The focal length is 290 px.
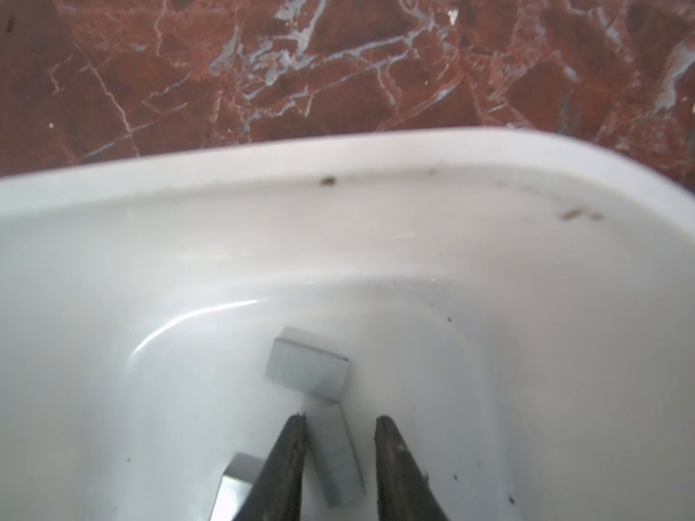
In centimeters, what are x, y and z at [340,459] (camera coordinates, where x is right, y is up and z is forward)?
(-0.2, -6.0, 9.3)

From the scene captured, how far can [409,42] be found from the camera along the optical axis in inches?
4.84

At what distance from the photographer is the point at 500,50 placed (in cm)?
12.4

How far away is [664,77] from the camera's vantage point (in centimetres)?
12.5

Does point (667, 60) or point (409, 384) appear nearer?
point (409, 384)

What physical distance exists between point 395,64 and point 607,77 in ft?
0.283

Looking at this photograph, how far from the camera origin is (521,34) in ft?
0.412

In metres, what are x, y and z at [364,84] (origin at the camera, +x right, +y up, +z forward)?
(0.006, 0.067, 0.119)

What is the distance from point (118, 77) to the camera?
11.6 centimetres

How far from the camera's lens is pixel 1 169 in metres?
0.108

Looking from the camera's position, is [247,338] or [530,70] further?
[530,70]

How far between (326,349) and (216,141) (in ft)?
0.281

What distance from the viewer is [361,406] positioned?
97mm

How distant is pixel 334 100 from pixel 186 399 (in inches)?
4.57

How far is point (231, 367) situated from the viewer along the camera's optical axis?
0.097m

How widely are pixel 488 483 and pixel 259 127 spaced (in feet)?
0.469
